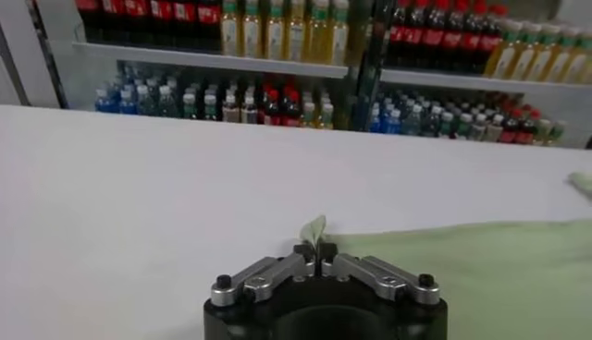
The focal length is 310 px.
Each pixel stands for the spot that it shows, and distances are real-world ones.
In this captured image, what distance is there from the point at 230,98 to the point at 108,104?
1.351ft

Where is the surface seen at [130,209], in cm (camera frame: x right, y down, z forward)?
(-13.6, 2.8, 24.9)

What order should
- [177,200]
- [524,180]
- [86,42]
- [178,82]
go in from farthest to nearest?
1. [178,82]
2. [86,42]
3. [524,180]
4. [177,200]

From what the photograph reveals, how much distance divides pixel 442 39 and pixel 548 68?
0.44 metres

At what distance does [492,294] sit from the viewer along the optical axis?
21.5 centimetres

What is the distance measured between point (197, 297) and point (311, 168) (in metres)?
0.18

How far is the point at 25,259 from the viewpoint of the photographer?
200 mm

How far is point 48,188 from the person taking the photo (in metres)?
0.26

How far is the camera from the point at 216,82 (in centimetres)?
121.1

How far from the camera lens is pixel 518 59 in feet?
3.57

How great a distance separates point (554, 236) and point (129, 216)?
369 mm

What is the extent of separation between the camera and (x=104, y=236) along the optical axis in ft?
0.73

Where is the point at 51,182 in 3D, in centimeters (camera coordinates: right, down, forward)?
(-21.6, 0.7, 26.6)

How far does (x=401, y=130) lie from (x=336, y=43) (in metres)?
0.42

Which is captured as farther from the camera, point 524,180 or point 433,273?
point 524,180

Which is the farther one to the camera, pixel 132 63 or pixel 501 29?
pixel 132 63

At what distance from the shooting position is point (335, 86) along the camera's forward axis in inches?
47.24

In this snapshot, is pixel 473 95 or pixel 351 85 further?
pixel 473 95

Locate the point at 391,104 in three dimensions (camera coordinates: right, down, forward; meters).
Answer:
(0.388, -0.285, 1.236)

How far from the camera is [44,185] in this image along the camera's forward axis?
0.26 metres

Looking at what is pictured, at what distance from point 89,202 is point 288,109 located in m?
0.91

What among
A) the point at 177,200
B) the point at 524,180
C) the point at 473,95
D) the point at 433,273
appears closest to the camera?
the point at 433,273

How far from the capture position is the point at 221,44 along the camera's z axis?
1.00m
